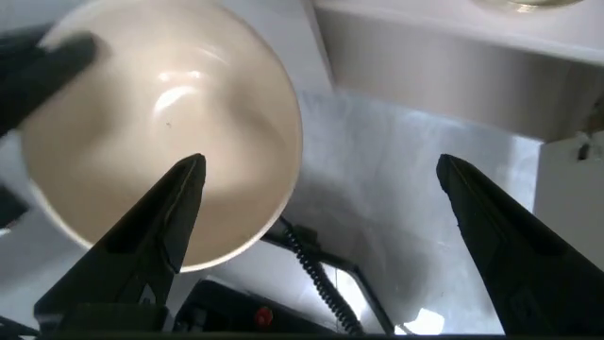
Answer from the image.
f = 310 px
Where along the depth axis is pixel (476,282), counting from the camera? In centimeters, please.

63.2

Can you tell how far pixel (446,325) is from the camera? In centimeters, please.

64.0

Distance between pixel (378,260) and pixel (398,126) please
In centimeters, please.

29.6

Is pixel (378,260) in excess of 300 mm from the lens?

Yes

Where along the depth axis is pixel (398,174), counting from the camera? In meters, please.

0.672

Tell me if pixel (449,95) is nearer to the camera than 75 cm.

Yes

